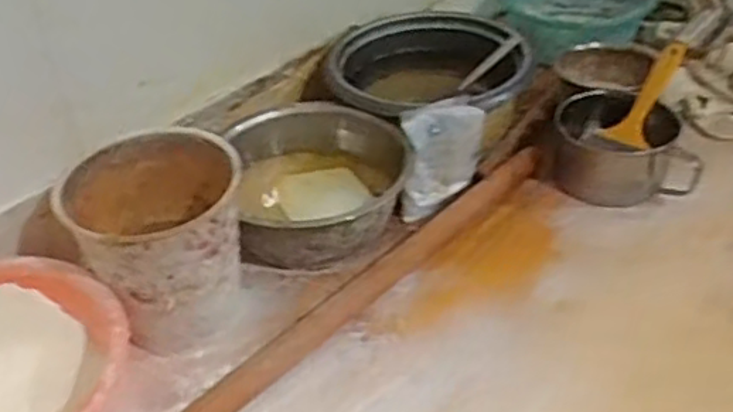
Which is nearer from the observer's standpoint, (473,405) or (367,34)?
(473,405)

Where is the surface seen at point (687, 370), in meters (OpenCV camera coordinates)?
(0.294, 0.153, 0.757)

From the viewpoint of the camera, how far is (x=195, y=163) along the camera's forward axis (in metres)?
0.780

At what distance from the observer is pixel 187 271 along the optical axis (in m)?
0.707

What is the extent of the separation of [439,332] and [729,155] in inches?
15.86

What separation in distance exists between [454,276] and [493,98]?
0.204 m

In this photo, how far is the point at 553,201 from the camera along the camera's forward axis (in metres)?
0.906

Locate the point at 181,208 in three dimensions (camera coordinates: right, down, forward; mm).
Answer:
(-198, 3, 831)

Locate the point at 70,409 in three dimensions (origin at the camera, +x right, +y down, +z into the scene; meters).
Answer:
(-0.279, 0.191, 0.707)

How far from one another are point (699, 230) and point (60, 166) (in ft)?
2.203

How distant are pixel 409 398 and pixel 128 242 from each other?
11.77 inches

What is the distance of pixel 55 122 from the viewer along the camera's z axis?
2.525 feet

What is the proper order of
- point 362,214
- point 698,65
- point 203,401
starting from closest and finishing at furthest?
point 203,401 → point 362,214 → point 698,65

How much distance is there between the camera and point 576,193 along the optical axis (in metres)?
0.901

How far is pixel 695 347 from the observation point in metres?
0.775

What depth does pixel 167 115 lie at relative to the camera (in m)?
0.860

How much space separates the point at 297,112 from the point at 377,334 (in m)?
0.286

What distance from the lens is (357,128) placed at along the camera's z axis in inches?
35.80

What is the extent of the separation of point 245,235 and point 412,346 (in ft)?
0.682

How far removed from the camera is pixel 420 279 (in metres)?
0.841

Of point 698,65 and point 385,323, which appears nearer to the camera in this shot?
point 385,323

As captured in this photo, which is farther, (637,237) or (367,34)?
(367,34)

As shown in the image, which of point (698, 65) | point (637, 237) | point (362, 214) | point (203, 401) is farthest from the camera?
point (698, 65)
